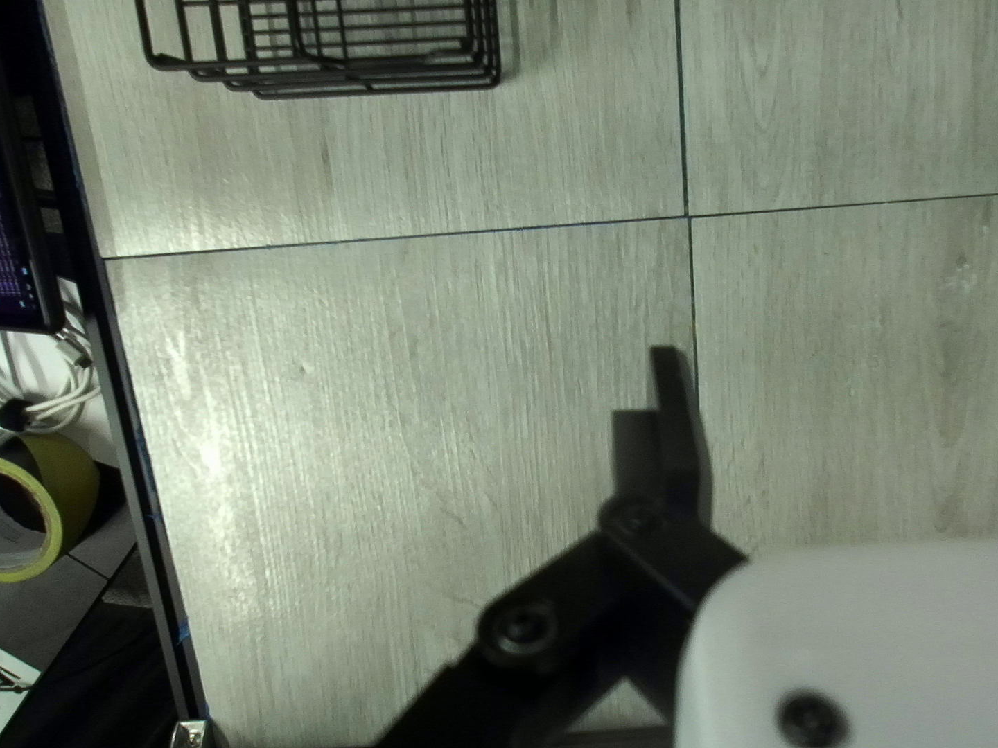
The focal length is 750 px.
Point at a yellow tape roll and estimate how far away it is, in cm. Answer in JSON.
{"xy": [1, 551], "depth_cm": 54.7}
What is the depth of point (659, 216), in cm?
38.8
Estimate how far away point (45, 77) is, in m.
0.366
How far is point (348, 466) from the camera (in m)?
0.418
